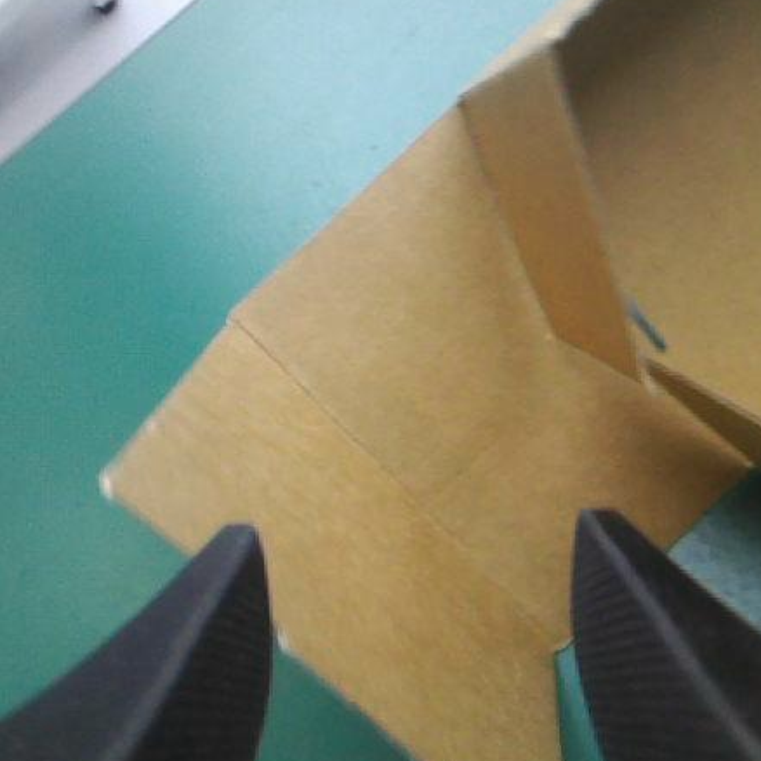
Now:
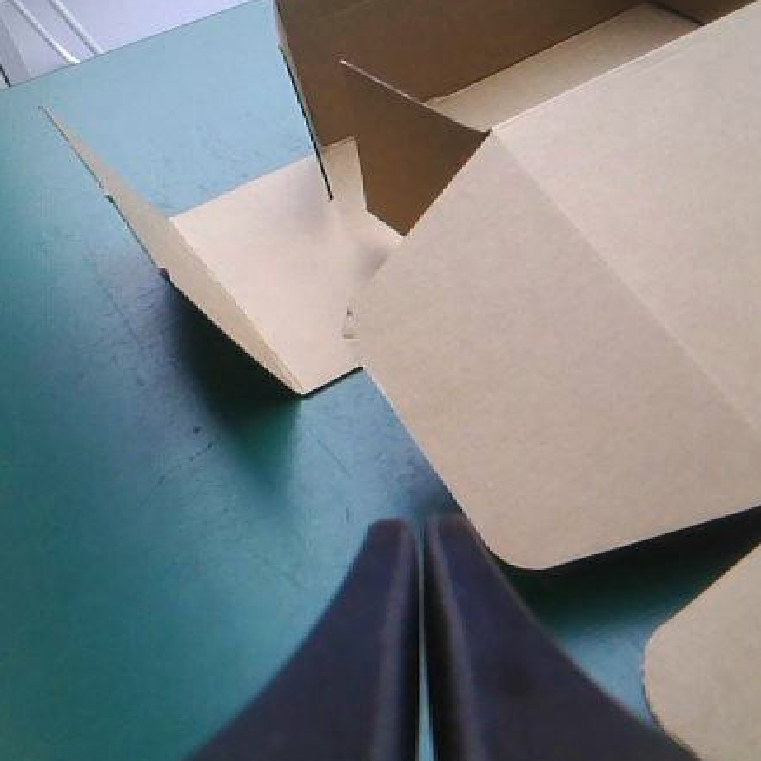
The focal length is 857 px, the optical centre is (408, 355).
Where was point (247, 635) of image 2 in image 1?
out of view
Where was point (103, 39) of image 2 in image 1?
out of view
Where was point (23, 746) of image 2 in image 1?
out of view
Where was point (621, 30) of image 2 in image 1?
out of view
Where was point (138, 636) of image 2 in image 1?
out of view
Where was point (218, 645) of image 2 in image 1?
out of view
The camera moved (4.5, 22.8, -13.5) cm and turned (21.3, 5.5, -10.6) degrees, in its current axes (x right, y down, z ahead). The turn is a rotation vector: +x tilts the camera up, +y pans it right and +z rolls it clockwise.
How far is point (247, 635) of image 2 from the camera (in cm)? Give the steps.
Match in image 1: out of view, so can't triangulate
Depth ≈ 30.8 cm
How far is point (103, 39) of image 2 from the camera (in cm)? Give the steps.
Match in image 1: out of view, so can't triangulate
Depth ≈ 245.7 cm
